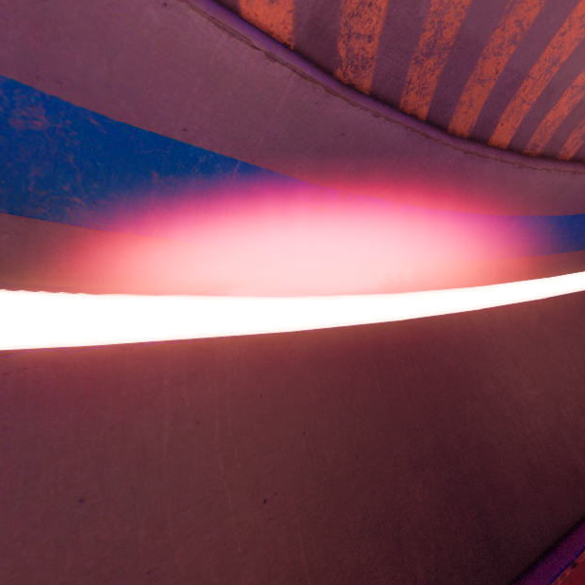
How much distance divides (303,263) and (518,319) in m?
8.96

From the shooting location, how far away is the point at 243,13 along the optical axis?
4.34 meters

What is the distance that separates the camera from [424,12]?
520 cm

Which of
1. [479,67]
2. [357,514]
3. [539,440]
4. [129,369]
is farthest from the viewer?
[539,440]

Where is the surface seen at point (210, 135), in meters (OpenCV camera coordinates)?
(-1.30, -2.50, 4.83)

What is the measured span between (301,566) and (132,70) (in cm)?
758

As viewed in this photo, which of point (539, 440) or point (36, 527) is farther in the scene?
point (539, 440)

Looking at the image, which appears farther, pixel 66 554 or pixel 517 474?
pixel 517 474

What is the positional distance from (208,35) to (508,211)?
10370mm

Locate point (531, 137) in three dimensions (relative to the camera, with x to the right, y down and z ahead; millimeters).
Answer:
(6881, -4478, 8707)

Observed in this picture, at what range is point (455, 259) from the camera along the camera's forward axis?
9859mm

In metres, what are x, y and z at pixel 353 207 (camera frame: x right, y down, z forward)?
(1.44, -2.03, 7.21)

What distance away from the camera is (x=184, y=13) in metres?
3.74

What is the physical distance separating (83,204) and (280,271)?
355 cm

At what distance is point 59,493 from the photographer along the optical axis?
11.8ft

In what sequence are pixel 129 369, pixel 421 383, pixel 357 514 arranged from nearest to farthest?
1. pixel 129 369
2. pixel 357 514
3. pixel 421 383

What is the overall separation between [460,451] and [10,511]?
343 inches

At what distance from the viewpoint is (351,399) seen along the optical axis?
22.0 feet

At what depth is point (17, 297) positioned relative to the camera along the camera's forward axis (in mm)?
4235

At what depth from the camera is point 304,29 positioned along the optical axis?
15.7 feet

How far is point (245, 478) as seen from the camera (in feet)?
16.0

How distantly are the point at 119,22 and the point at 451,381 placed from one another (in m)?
9.98

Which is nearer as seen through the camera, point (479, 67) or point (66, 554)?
point (66, 554)
